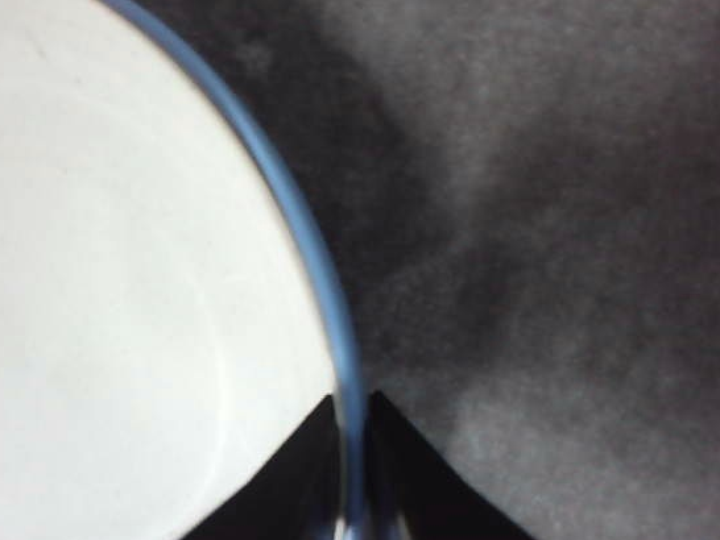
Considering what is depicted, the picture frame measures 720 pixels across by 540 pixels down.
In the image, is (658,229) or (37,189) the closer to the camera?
(658,229)

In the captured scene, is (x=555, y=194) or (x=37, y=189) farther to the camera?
(x=37, y=189)

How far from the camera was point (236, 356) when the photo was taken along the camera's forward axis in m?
0.14

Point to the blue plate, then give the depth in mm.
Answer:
(317,274), 120 mm

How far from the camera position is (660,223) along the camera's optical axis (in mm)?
104

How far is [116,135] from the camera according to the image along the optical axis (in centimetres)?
14.0

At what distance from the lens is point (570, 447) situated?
0.12 metres

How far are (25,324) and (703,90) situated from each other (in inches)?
6.82

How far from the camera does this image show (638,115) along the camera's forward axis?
0.10 metres

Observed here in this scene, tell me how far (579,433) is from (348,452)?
0.05 meters

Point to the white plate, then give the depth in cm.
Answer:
(92, 314), 16.0 cm

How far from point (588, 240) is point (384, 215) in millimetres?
41

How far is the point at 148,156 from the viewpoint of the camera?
13.8 cm

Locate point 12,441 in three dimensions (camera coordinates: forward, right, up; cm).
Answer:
(18.1, -10.6, -5.3)

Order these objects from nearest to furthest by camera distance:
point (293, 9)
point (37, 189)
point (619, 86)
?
point (619, 86) < point (293, 9) < point (37, 189)

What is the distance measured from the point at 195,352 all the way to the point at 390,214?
0.205 feet

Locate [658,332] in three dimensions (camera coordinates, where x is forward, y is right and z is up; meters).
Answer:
(0.109, 0.054, -0.011)

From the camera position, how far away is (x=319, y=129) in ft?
0.42

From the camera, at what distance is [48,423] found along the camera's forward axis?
174mm
